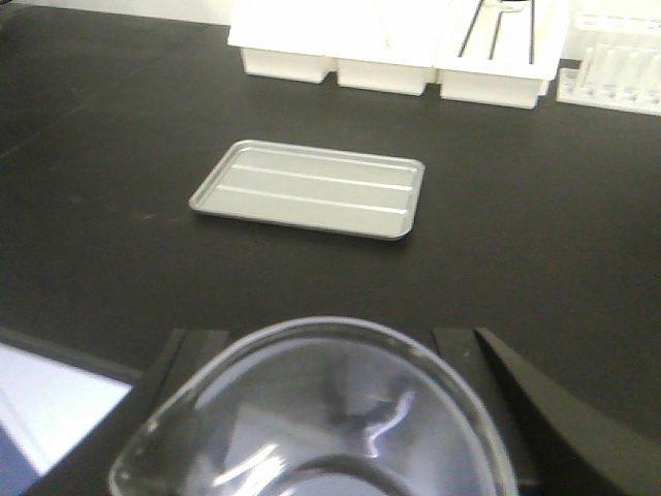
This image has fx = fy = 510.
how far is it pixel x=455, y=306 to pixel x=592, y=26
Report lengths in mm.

The straight-line distance between pixel x=455, y=306 and pixel x=592, y=26 is 502 millimeters.

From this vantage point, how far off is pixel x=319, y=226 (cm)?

Along the camera's viewing axis, pixel x=319, y=226 is 52.2 centimeters out.

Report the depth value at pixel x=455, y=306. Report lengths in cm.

The camera is separated from pixel x=455, y=306 by 44.4 centimeters.

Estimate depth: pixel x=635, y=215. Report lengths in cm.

From the viewpoint of this photo, pixel x=635, y=215 is 53.7 centimeters away.

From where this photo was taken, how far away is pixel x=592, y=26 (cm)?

From where the picture was taken, pixel x=592, y=26 is about 70.6 centimeters away.

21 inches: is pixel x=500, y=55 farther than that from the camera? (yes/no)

yes

